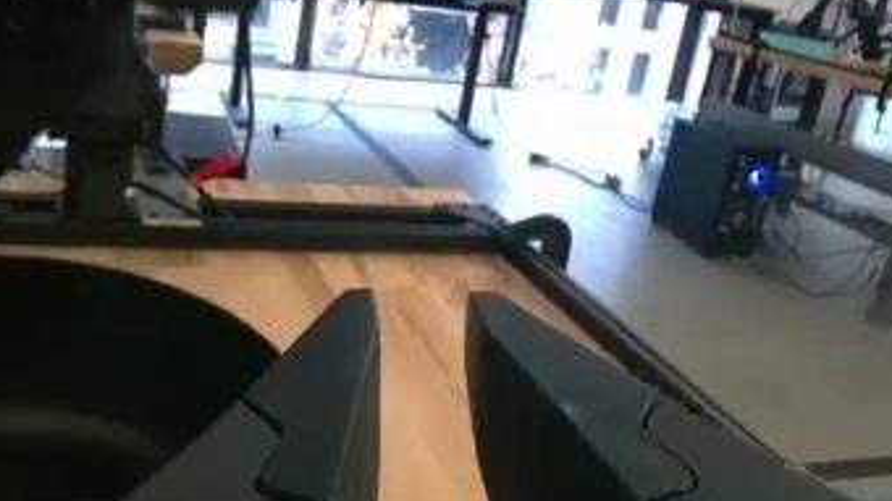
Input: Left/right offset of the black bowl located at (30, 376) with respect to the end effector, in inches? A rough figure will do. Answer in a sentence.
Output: The lateral offset of the black bowl located at (30, 376) from the gripper fingertips is 5 inches left.
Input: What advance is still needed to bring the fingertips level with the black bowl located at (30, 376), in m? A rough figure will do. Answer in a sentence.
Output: The black bowl located at (30, 376) lies ahead of the gripper tips, along the gripper axis, by 0.14 meters.
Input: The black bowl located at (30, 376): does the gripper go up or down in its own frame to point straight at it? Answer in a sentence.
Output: To aim directly at the black bowl located at (30, 376), the end effector must shift, in its own frame, down.
